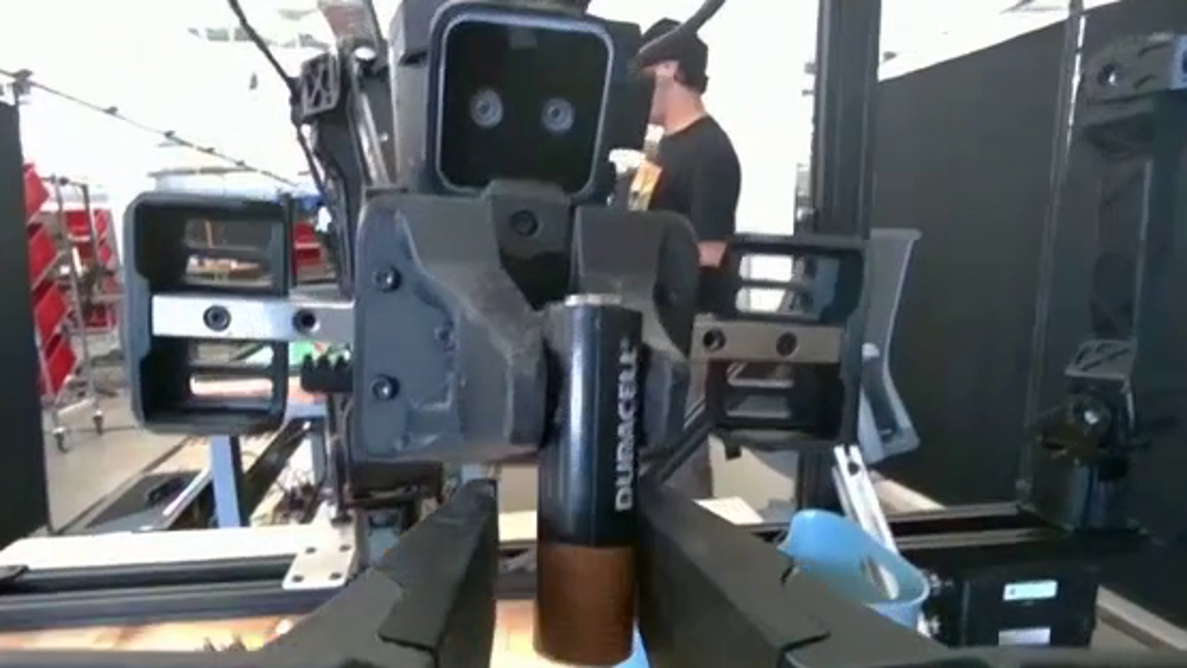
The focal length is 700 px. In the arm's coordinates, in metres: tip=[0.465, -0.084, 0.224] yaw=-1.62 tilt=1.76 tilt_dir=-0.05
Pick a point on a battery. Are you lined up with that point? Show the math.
Battery: pixel (584, 461)
Spot straight below the gripper: (571, 512)
Error right in the picture ≈ 0.001 m
Error up in the picture ≈ -0.014 m, ignoring height (the point only appears above the landing spot because of the viewpoint)
Picture right, in the arm's axes = (cos(yaw), sin(yaw)) = (cos(-1.62), sin(-1.62)) = (-0.049, -0.999)
Picture up, in the arm's axes = (-sin(yaw), cos(yaw)) = (0.999, -0.049)
Move = error right · picture right + error up · picture up = 0.001 · (-0.049, -0.999) + (-0.014) · (0.999, -0.049) = (-0.014, 0.000) m
Target = tip + move = (0.465, -0.084) + (-0.014, 0.000) = (0.451, -0.084) m
Length of the move = √((-0.014)² + 0.000²) = 0.014 m
Lined up (within 0.02 m)? 0.014 < 0.02, so yes
